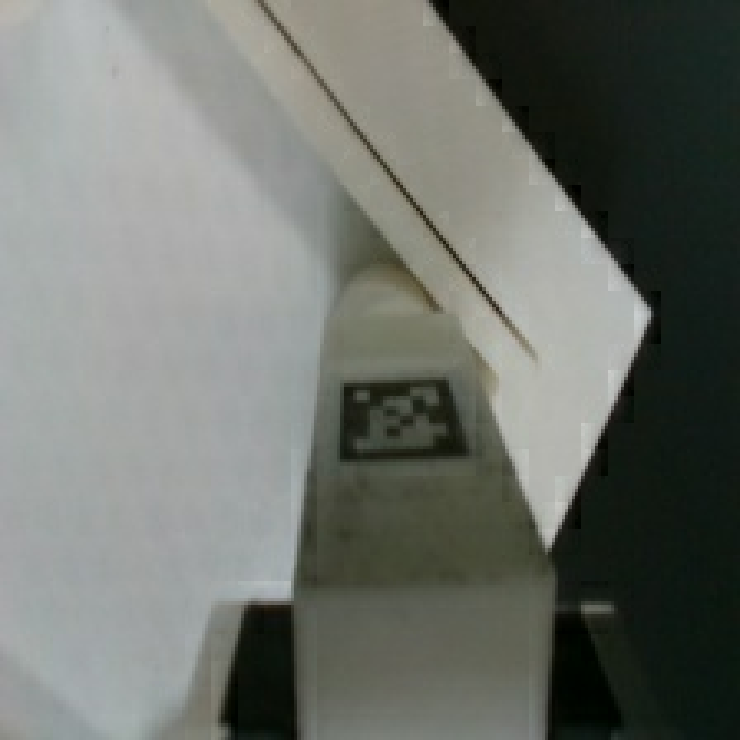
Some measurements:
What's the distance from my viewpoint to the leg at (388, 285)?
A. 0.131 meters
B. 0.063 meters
A. 0.131 meters
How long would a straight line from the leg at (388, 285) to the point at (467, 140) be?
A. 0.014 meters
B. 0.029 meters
B. 0.029 meters
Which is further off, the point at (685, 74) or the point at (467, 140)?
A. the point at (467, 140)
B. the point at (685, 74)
B. the point at (685, 74)
